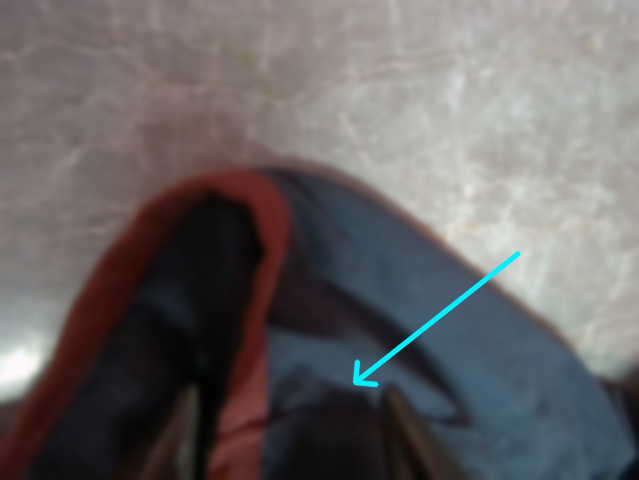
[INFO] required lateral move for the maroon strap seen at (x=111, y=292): left
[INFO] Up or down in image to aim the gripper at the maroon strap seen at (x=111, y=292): up
